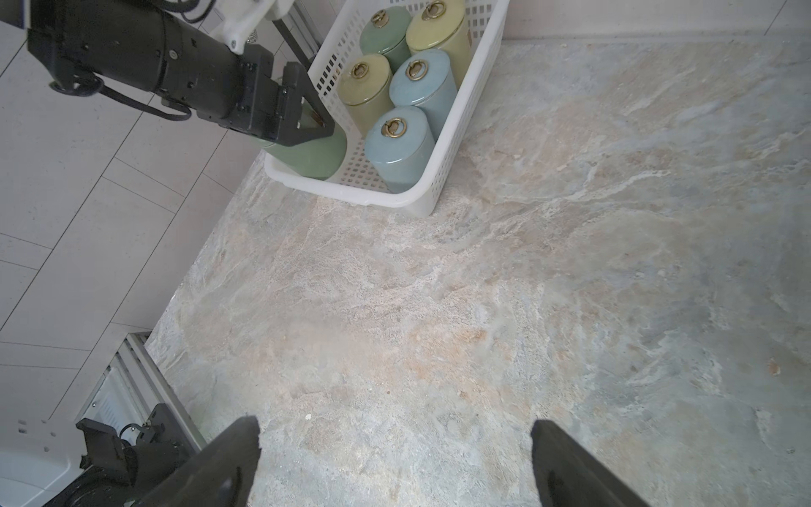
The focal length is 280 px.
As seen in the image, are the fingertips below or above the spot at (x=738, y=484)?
above
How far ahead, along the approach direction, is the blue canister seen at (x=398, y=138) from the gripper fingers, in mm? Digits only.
296
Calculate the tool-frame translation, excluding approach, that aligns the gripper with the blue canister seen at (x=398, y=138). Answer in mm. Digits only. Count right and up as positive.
(2, 64)
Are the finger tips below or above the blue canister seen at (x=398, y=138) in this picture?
below
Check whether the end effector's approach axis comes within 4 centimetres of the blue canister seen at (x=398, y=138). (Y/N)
N
